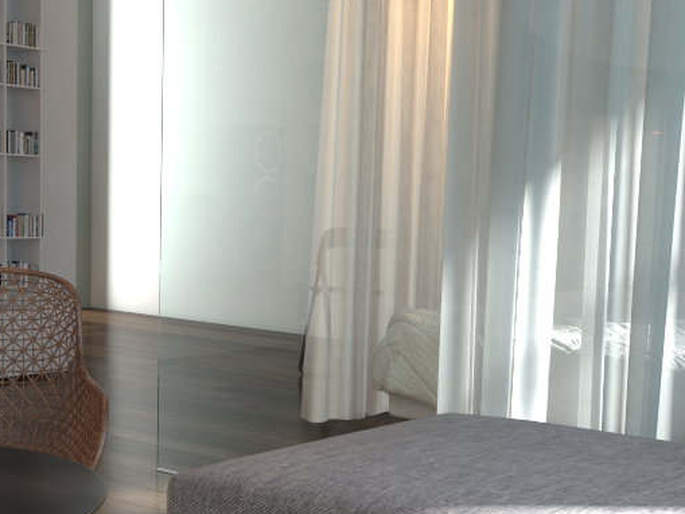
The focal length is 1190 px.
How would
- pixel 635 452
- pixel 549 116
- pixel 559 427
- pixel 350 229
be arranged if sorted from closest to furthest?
1. pixel 635 452
2. pixel 559 427
3. pixel 549 116
4. pixel 350 229

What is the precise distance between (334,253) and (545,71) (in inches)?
34.1

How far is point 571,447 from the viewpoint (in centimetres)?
247

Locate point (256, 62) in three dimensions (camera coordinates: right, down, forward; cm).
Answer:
(-26, -59, 375)

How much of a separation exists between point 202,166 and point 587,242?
1414 millimetres

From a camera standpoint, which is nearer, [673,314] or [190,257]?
[673,314]

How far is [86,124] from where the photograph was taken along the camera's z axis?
368 inches

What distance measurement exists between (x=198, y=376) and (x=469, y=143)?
1278mm

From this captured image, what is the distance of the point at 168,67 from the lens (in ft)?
13.1

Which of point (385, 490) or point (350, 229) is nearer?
point (385, 490)

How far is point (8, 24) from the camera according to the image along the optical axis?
19.5 feet

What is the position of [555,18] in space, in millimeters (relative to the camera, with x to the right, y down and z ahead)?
(550, -618, 3077)

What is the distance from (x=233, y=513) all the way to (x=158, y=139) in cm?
693

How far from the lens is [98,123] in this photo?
368 inches

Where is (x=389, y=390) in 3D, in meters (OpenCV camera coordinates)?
(0.14, 0.39, 3.45)

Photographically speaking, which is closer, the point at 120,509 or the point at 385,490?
the point at 385,490

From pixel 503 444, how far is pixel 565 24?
3.85 ft

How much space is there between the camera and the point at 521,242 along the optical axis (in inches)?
124

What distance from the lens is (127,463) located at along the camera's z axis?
13.7 ft

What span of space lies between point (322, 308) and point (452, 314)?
0.48 m

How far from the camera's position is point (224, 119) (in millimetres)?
3846

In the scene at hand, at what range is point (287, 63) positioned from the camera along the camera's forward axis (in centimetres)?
367

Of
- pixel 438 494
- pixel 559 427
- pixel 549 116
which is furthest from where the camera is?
pixel 549 116
